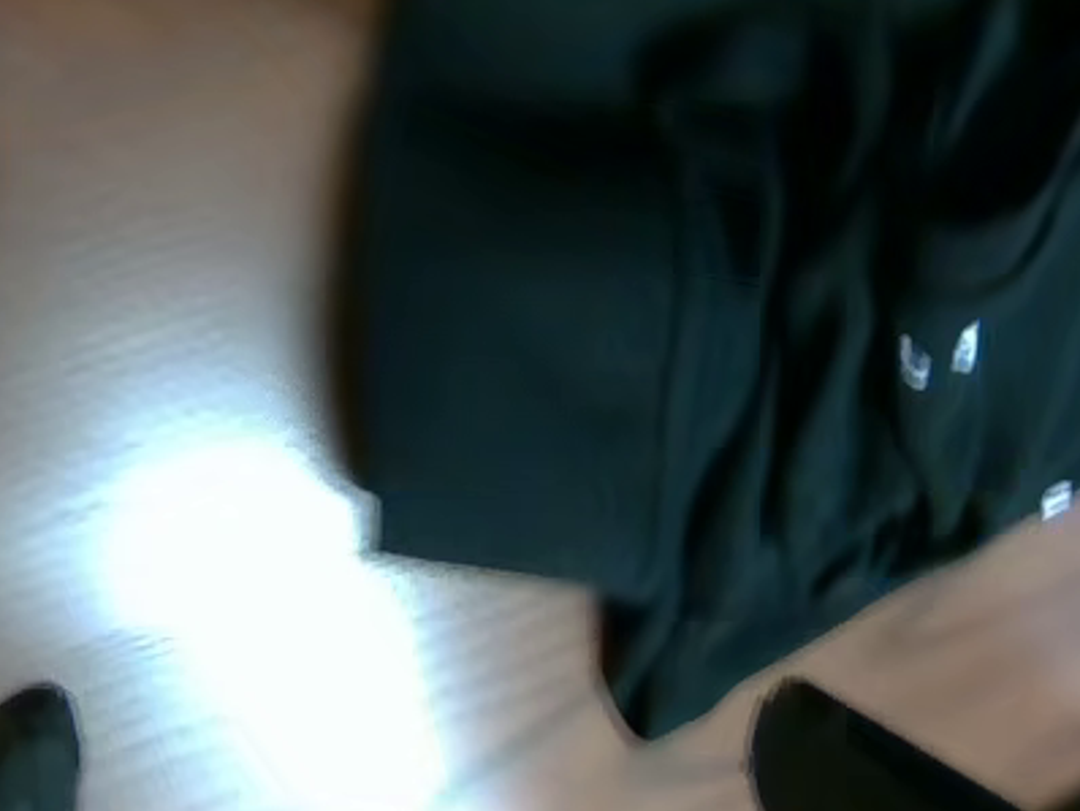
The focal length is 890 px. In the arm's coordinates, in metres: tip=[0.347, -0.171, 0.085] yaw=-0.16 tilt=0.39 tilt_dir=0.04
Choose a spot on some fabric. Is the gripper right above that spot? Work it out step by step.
Fabric: pixel (820, 240)
Spot straight below the gripper: (234, 417)
Gap right in the image ≈ 0.105 m
Gap up in the image ≈ 0.037 m
Image right, in the arm's axes = (cos(yaw), sin(yaw)) = (cos(-0.16), sin(-0.16)) = (0.987, -0.159)
Image up, in the arm's axes = (-sin(yaw), cos(yaw)) = (0.159, 0.987)
Move = gap right * image right + gap up * image up = 0.105 * (0.987, -0.159) + 0.037 * (0.159, 0.987) = (0.110, 0.020) m
Target = tip + move = (0.347, -0.171) + (0.110, 0.020) = (0.457, -0.151) m
Distance to move = sqrt(0.110^2 + 0.020^2) = 0.112 m
Lined up (within 0.02 m)? 0.112 >= 0.02, so no
